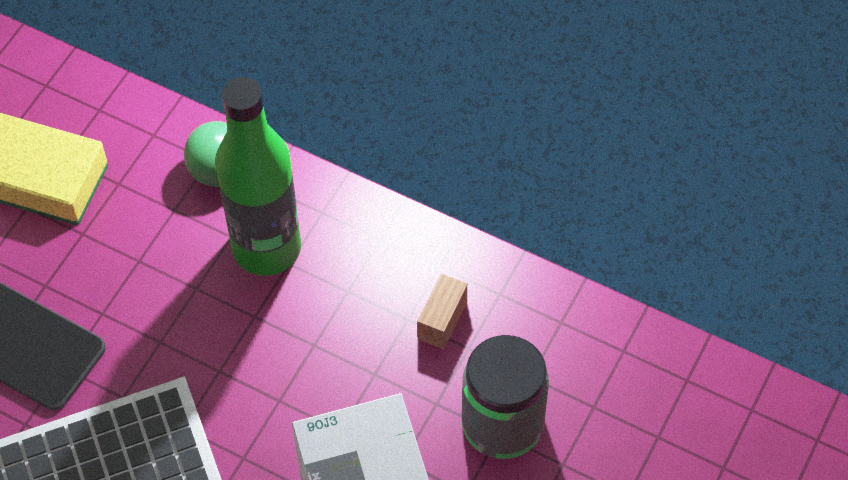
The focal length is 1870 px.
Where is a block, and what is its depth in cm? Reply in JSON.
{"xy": [442, 311], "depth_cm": 153.8}
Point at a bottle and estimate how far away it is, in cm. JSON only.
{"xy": [256, 184], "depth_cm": 147.0}
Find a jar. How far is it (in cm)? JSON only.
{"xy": [504, 396], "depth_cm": 142.5}
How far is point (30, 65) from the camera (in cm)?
170.6
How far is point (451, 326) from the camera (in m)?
1.552
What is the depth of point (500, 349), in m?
1.445
